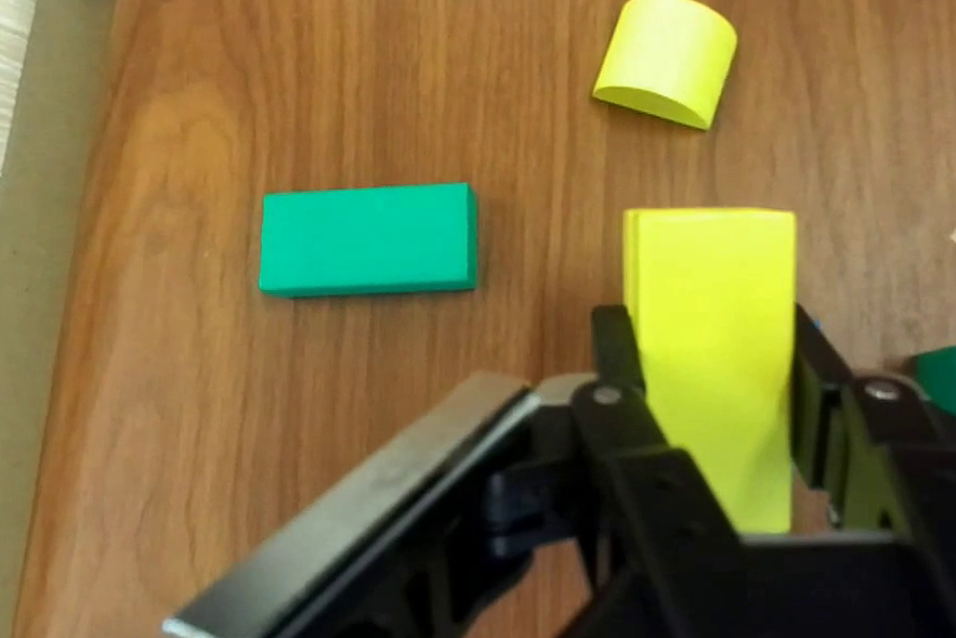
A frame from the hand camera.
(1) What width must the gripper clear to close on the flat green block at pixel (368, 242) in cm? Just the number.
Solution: 3.0
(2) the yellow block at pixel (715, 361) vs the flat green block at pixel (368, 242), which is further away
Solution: flat green block
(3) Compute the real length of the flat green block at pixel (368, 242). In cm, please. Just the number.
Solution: 6.1
